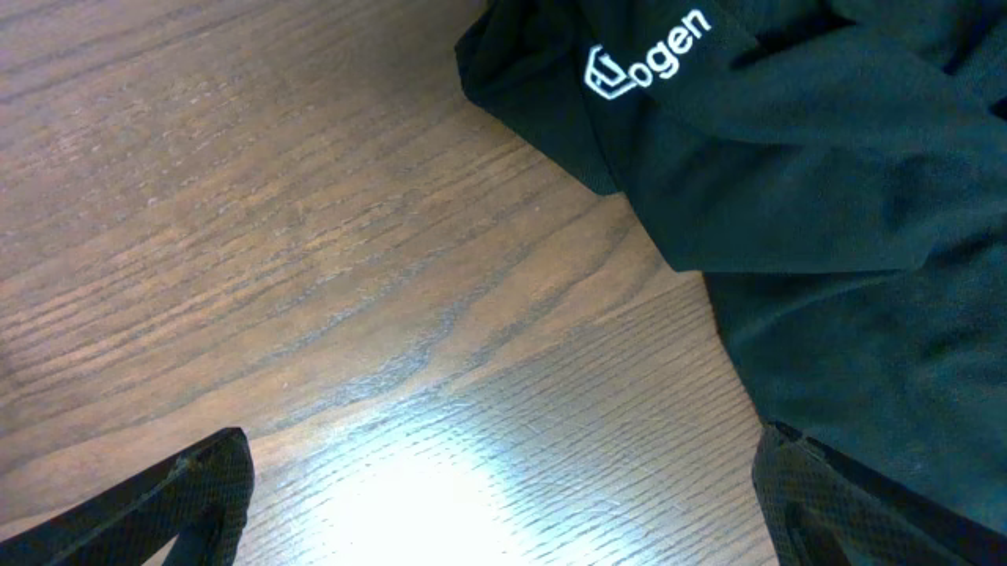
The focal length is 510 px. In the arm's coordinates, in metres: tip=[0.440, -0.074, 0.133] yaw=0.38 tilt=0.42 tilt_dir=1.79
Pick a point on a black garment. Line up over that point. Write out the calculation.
Black garment: at (818, 187)
Going straight down, the gripper lands at: (478, 352)
Offset right in the image ~ 0.138 m
Offset up in the image ~ 0.074 m
Image right, in the arm's axes = (cos(yaw), sin(yaw)) = (cos(0.38), sin(0.38)) = (0.929, 0.371)
Image up, in the arm's axes = (-sin(yaw), cos(yaw)) = (-0.371, 0.929)
Move = offset right * image right + offset up * image up = 0.138 * (0.929, 0.371) + 0.074 * (-0.371, 0.929) = (0.101, 0.120) m
Target = tip + move = (0.440, -0.074) + (0.101, 0.120) = (0.541, 0.046) m
Distance to move = sqrt(0.101**2 + 0.120**2) = 0.157 m
Lined up already (within 0.02 m)? 0.157 >= 0.02, so no
